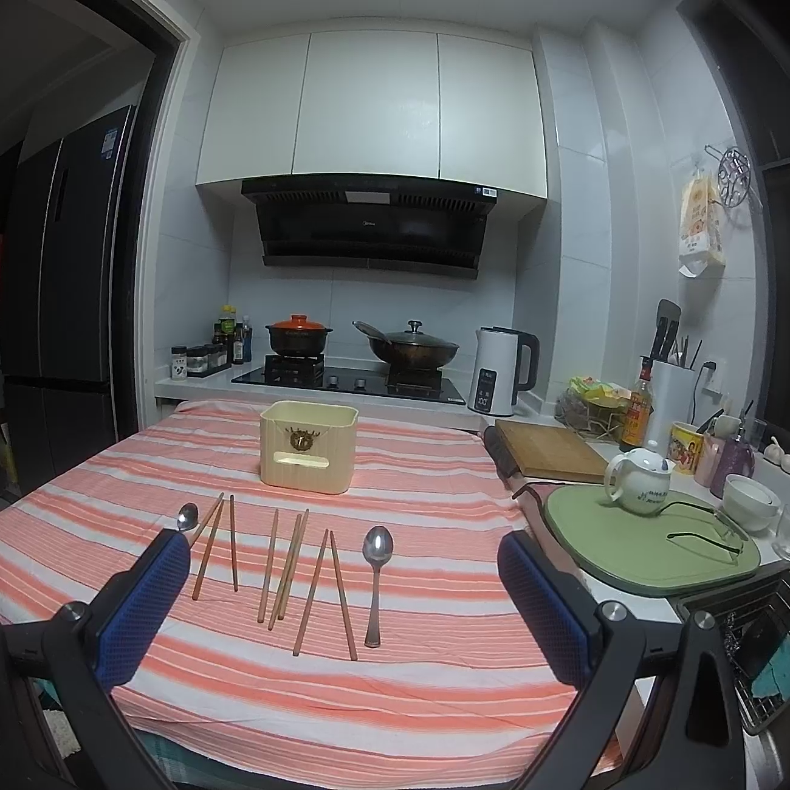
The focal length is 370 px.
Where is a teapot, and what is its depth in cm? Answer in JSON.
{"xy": [640, 489], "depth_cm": 41.2}
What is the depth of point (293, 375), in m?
1.295
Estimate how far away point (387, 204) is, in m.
1.221
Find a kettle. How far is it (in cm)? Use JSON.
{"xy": [495, 385], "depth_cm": 96.6}
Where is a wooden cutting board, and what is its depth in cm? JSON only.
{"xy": [546, 451], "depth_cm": 68.0}
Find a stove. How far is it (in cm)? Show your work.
Location: (282, 371)
Edges: (261, 367), (455, 387)
Size in pixels = √((455 − 261)² + (387 − 367)²) = 195 px
Real size ≈ 70.7 cm
Depth = focal length × real size ÷ size in pixels = 370 × 70.7 ÷ 195 = 134.1 cm
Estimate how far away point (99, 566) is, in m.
0.379
